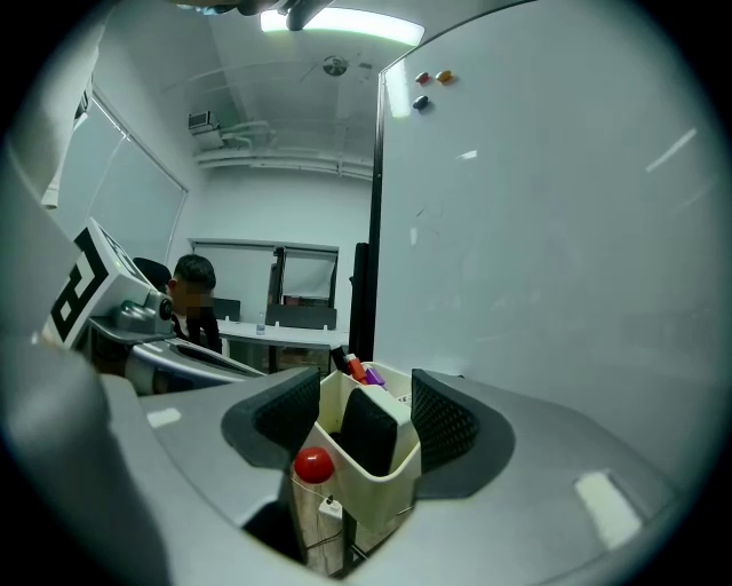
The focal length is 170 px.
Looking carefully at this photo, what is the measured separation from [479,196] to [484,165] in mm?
38

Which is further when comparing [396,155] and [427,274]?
[396,155]

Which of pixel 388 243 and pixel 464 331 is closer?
pixel 464 331

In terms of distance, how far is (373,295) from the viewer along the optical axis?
0.234 metres

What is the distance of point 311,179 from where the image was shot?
2.108m

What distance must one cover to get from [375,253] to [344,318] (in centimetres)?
195.5

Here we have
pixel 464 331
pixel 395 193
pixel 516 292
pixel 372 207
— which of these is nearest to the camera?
pixel 516 292

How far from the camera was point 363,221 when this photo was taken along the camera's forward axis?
2.233m

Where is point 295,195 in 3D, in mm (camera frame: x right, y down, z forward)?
(-943, -1238, 2066)

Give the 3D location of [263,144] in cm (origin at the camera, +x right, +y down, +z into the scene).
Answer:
(-132.7, -185.1, 166.7)

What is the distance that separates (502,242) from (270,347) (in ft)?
8.340

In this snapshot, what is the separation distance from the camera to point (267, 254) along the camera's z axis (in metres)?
2.039

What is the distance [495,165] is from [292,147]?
255.8cm

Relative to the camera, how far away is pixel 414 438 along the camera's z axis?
92mm

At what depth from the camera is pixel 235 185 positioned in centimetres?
189.5

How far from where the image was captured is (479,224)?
0.138m

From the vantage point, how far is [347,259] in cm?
218.0

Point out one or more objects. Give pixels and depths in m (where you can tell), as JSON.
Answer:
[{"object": "eraser", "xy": [373, 429], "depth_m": 0.095}, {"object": "whiteboard box", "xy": [378, 491]}]
